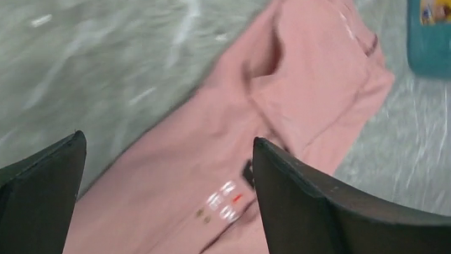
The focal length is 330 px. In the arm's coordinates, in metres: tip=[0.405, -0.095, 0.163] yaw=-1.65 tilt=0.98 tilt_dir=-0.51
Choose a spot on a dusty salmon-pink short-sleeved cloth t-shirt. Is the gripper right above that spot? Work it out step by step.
Dusty salmon-pink short-sleeved cloth t-shirt: pixel (166, 230)
Going straight down, the gripper lands at: (81, 120)
Gap right in the image ≈ 0.086 m
Gap up in the image ≈ -0.112 m
Image right, in the arm's axes = (cos(yaw), sin(yaw)) = (cos(-1.65), sin(-1.65)) = (-0.079, -0.997)
Image up, in the arm's axes = (-sin(yaw), cos(yaw)) = (0.997, -0.079)
Move = gap right × image right + gap up × image up = 0.086 × (-0.079, -0.997) + (-0.112) × (0.997, -0.079) = (-0.118, -0.077) m
New position = tip + move = (0.405, -0.095) + (-0.118, -0.077) = (0.287, -0.172) m
Length of the move = √((-0.118)² + (-0.077)²) = 0.141 m
Lined up (within 0.02 m)? 0.141 ≥ 0.02, so no
